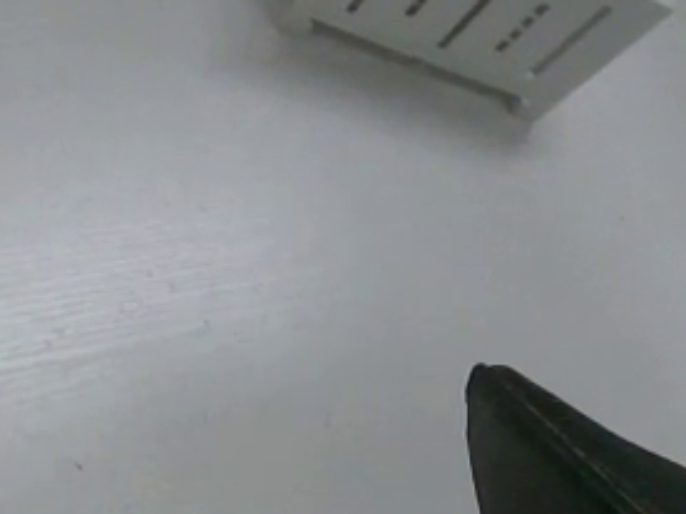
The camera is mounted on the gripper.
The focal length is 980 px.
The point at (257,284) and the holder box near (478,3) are 8.0 in apart.
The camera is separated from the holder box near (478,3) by 22.1 in.
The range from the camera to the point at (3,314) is 17.9 in.
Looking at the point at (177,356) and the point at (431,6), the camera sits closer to the point at (177,356).
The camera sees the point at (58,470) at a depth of 17.3 in.
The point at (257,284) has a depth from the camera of 20.5 in.
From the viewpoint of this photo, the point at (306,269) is 21.2 in away.
